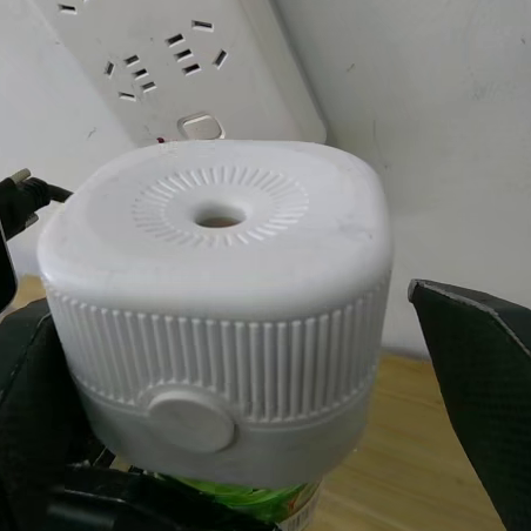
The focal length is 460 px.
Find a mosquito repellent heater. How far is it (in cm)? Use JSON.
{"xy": [216, 271], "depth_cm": 6.2}
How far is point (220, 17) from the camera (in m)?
0.144
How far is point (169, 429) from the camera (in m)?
0.069
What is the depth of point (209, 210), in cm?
8.1
